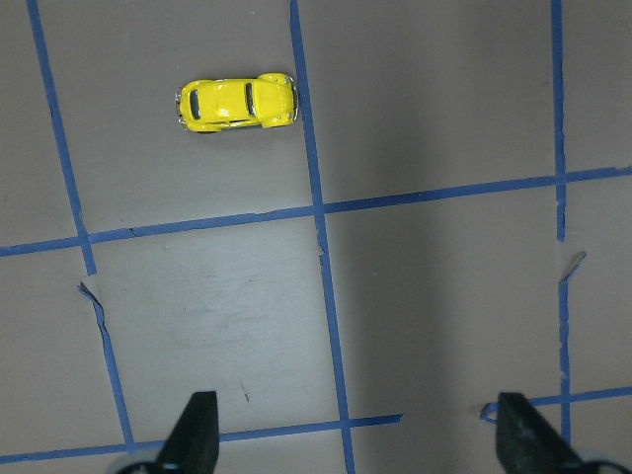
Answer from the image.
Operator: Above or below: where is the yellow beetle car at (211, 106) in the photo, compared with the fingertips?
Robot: above
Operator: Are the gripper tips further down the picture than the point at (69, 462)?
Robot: no
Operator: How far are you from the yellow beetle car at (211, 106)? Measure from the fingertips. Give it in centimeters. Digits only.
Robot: 32.9
